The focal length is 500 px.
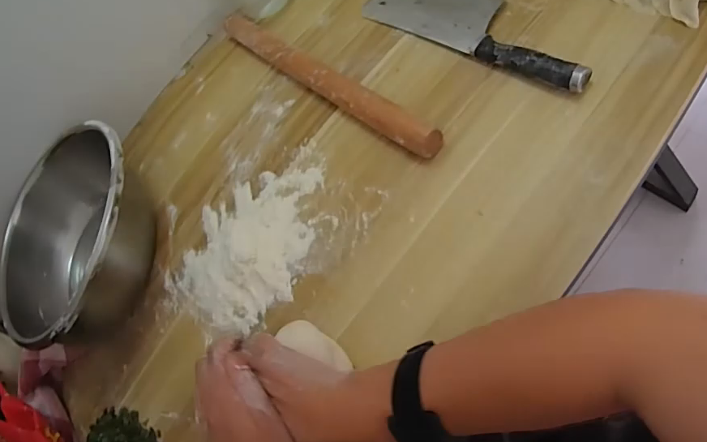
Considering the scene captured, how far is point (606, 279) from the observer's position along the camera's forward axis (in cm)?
96.7

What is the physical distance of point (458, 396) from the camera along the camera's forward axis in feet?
0.913

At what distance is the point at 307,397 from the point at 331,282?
12.6cm

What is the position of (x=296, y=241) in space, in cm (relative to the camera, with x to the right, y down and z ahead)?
(-5.6, 2.0, 48.6)

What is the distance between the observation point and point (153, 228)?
58.1 centimetres

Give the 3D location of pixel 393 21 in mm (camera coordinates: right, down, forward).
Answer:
(38, -221, 530)

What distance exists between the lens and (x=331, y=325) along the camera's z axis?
0.443m

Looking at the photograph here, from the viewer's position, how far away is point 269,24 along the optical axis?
2.070 ft

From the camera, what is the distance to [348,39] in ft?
1.817

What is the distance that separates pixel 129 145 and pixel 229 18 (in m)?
0.235

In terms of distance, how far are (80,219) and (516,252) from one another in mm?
582

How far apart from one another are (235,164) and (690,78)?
0.485m

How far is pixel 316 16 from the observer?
1.956 ft

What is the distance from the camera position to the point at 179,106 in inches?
26.04

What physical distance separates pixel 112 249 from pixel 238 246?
0.586 feet

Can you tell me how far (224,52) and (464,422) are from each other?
571 mm

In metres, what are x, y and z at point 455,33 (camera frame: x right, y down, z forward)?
(0.100, -0.190, 0.477)

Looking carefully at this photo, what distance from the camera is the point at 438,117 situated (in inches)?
18.08
